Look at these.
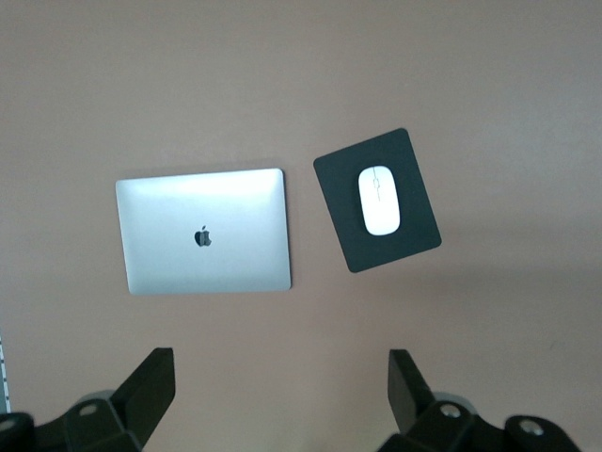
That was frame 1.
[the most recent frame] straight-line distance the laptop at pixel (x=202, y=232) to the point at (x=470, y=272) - 18.5 in.
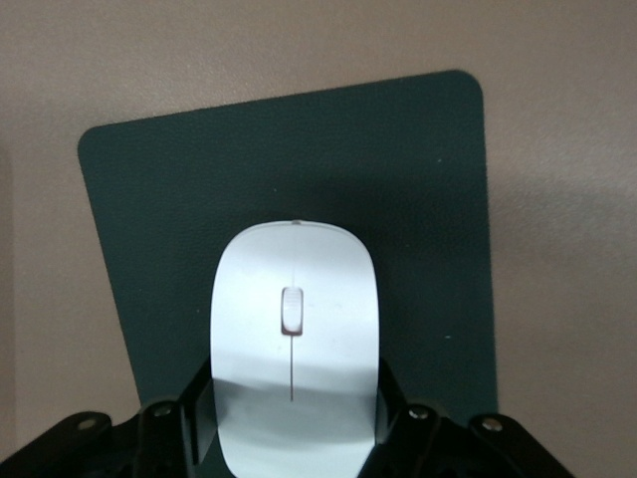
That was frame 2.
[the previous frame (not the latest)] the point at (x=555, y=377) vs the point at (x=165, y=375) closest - The point at (x=165, y=375).
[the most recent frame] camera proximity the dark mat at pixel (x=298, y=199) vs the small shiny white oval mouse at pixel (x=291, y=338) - The small shiny white oval mouse.
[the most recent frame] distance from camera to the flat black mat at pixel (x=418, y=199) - 6.0 in.
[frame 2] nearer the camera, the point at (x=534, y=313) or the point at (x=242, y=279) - The point at (x=242, y=279).
